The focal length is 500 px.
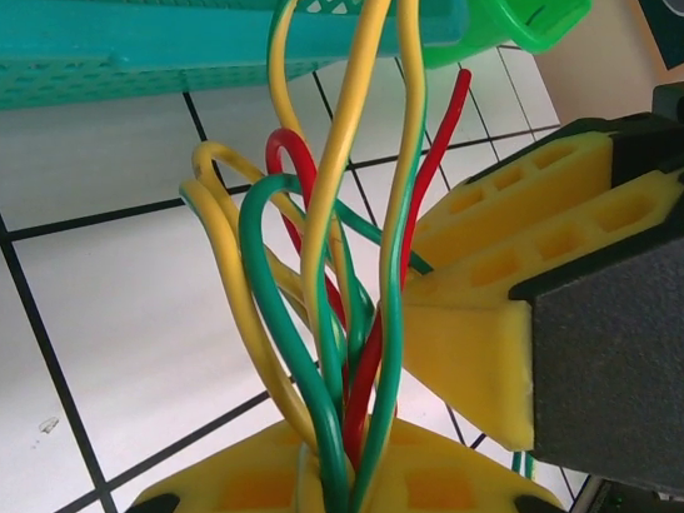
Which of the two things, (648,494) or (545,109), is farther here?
(545,109)

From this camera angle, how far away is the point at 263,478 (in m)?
0.071

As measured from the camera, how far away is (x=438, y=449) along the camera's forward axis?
7.7cm

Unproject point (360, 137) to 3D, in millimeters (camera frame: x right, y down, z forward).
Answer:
(13, -81, 335)

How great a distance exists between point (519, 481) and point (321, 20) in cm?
15.4

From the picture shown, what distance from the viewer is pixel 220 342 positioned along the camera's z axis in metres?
0.227

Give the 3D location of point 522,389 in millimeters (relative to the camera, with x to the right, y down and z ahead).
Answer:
(32, 24, 87)

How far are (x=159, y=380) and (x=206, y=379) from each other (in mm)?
21

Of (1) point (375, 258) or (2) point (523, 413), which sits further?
(1) point (375, 258)

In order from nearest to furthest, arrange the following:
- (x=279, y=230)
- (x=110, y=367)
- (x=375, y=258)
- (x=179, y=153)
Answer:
1. (x=110, y=367)
2. (x=179, y=153)
3. (x=279, y=230)
4. (x=375, y=258)

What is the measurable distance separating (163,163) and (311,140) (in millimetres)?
100

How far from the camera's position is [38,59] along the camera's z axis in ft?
0.349

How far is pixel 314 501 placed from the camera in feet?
0.204

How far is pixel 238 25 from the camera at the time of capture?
0.467ft

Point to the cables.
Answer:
(342, 332)

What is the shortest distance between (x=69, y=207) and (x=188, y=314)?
66 mm

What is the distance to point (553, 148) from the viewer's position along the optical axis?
12.7cm

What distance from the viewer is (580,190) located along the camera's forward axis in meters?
0.117
